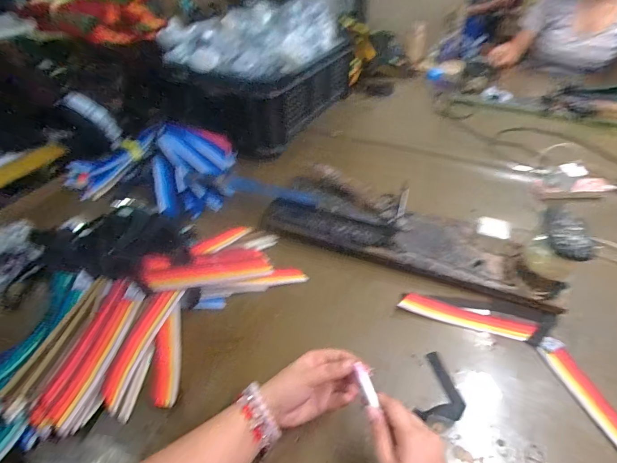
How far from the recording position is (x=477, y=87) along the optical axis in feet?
3.655

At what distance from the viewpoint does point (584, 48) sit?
4.478ft

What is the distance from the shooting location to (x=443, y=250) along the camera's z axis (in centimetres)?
57.7

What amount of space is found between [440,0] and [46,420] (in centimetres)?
176.9

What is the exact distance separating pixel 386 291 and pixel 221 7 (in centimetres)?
165.5

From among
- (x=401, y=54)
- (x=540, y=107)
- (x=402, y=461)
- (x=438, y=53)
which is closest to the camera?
(x=402, y=461)

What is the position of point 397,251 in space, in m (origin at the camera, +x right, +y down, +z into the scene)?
(0.153, 0.034, 0.573)

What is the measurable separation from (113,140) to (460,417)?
99.7cm

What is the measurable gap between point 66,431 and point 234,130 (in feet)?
2.081

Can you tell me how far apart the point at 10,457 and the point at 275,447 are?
29.8cm

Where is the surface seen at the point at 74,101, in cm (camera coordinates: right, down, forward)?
(-54.0, -29.9, 76.6)

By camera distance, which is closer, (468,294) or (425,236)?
(468,294)

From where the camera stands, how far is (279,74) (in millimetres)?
796

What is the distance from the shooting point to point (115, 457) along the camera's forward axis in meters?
0.402

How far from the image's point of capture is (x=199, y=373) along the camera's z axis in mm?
462

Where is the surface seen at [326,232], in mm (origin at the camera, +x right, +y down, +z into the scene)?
(34, 2, 617)

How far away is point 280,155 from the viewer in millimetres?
918

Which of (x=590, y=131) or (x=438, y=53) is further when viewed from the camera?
(x=438, y=53)

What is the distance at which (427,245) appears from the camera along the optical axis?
1.928ft

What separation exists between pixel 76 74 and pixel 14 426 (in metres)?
0.796

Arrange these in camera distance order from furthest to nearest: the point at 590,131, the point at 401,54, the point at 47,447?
the point at 401,54
the point at 590,131
the point at 47,447

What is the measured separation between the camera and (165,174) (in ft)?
2.332
